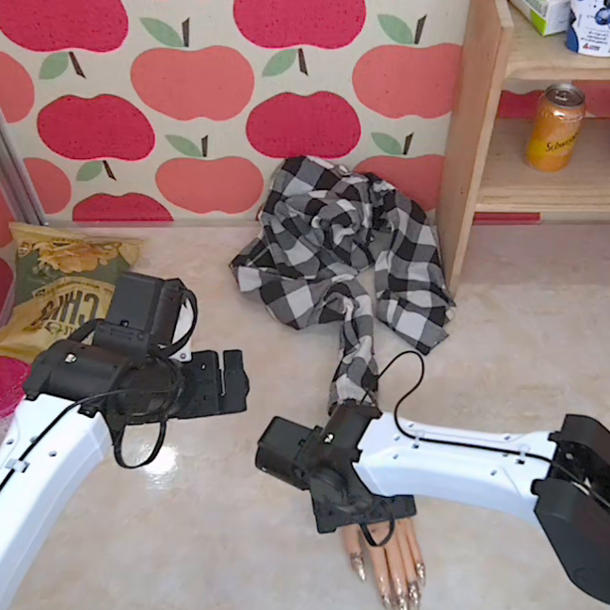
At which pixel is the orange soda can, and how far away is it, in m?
(557, 115), 0.933 m
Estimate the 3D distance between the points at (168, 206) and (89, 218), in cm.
15.0
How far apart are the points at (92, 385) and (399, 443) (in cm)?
26.5
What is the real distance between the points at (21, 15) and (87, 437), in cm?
72.9
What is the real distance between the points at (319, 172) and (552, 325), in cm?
45.7
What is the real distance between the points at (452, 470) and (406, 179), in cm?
70.0
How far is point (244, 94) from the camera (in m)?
1.07
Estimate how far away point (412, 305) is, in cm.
109.9
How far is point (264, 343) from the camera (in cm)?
108.6
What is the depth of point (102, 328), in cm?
60.1
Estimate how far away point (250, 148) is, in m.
1.16
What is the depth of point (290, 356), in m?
1.07
